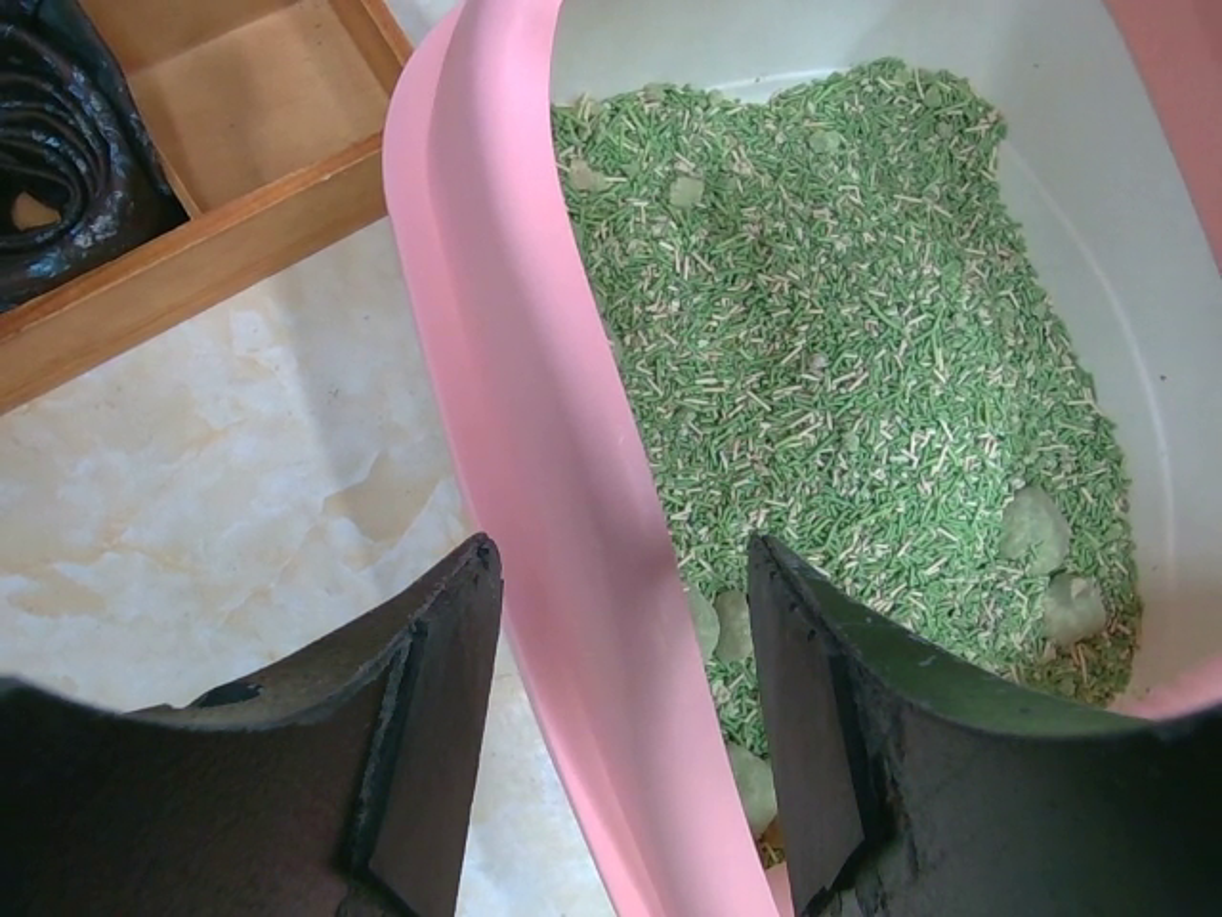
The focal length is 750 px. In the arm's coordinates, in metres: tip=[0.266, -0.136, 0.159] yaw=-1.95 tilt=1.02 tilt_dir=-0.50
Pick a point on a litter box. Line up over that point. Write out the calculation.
Litter box: at (558, 438)
Spot straight below the gripper: (623, 555)
Error right in the image ≈ -0.013 m
Error up in the image ≈ 0.025 m
Image right, in the arm's axes = (cos(yaw), sin(yaw)) = (cos(-1.95), sin(-1.95)) = (-0.370, -0.929)
Image up, in the arm's axes = (-sin(yaw), cos(yaw)) = (0.929, -0.370)
Move = error right * image right + error up * image up = -0.013 * (-0.370, -0.929) + 0.025 * (0.929, -0.370) = (0.028, 0.003) m
New position = tip + move = (0.266, -0.136) + (0.028, 0.003) = (0.294, -0.133) m
Distance to move = sqrt(0.028^2 + 0.003^2) = 0.028 m
Already lined up (within 0.02 m)? 0.028 >= 0.02, so no
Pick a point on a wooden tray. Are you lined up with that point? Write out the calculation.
Wooden tray: at (260, 94)
Spot straight below the gripper: (623, 555)
Error right in the image ≈ -0.118 m
Error up in the image ≈ 0.178 m
Image right, in the arm's axes = (cos(yaw), sin(yaw)) = (cos(-1.95), sin(-1.95)) = (-0.370, -0.929)
Image up, in the arm's axes = (-sin(yaw), cos(yaw)) = (0.929, -0.370)
Move = error right * image right + error up * image up = -0.118 * (-0.370, -0.929) + 0.178 * (0.929, -0.370) = (0.209, 0.044) m
New position = tip + move = (0.266, -0.136) + (0.209, 0.044) = (0.475, -0.092) m
Distance to move = sqrt(0.209^2 + 0.044^2) = 0.214 m
Lined up (within 0.02 m)? 0.214 >= 0.02, so no
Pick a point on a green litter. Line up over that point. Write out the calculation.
Green litter: at (850, 371)
Spot straight below the gripper: (623, 555)
Error right in the image ≈ 0.106 m
Error up in the image ≈ 0.070 m
Image right, in the arm's axes = (cos(yaw), sin(yaw)) = (cos(-1.95), sin(-1.95)) = (-0.370, -0.929)
Image up, in the arm's axes = (-sin(yaw), cos(yaw)) = (0.929, -0.370)
Move = error right * image right + error up * image up = 0.106 * (-0.370, -0.929) + 0.070 * (0.929, -0.370) = (0.026, -0.124) m
New position = tip + move = (0.266, -0.136) + (0.026, -0.124) = (0.292, -0.260) m
Distance to move = sqrt(0.026^2 + (-0.124)^2) = 0.127 m
Already lined up (within 0.02 m)? 0.127 >= 0.02, so no
